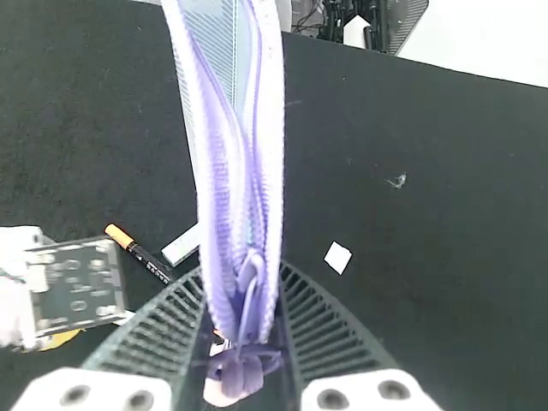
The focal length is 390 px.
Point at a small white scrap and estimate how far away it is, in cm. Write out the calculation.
Location: (338, 258)
Edges: (327, 252), (348, 263)
Span in pixels = sqrt((348 - 327)^2 + (263 - 252)^2) = 24 px
Real span: about 2.2 cm
Depth = focal length * real span / span in pixels = 390 * 2.2 / 24 = 35.8 cm
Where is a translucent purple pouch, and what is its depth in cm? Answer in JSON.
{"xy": [232, 128], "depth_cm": 10.5}
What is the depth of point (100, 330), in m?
0.30
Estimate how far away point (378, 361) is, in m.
0.09
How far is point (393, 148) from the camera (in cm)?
41.0
